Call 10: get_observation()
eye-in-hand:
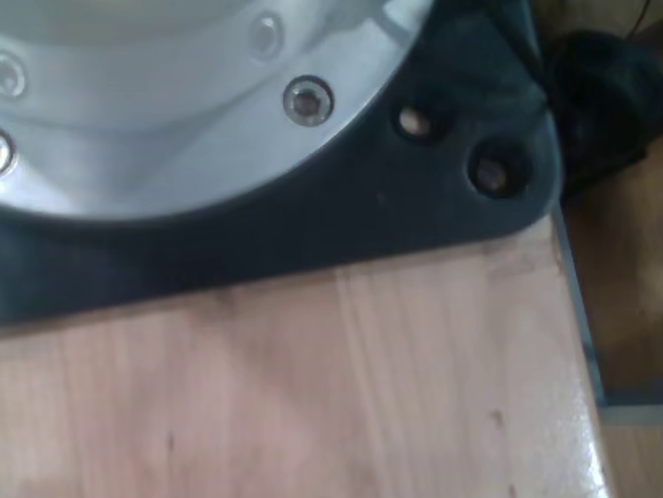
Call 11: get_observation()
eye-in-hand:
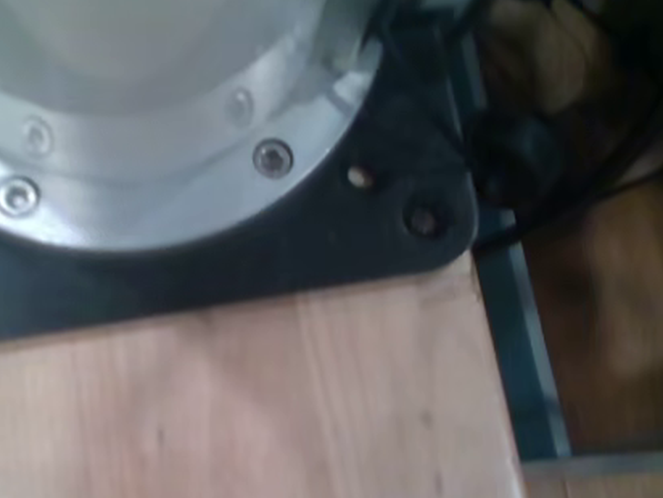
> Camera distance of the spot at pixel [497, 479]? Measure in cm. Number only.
22.1
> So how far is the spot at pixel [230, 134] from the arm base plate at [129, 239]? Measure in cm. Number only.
3.1
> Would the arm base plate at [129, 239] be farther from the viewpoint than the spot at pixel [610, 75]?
No
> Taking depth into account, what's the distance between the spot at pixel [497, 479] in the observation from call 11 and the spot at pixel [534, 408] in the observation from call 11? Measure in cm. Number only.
80.8
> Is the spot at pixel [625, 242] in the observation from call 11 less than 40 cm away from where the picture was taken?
No
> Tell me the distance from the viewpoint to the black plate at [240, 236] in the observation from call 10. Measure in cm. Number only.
17.7
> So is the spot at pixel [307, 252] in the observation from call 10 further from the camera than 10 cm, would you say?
Yes
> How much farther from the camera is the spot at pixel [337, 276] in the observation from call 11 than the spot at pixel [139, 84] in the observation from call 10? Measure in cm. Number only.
6.5
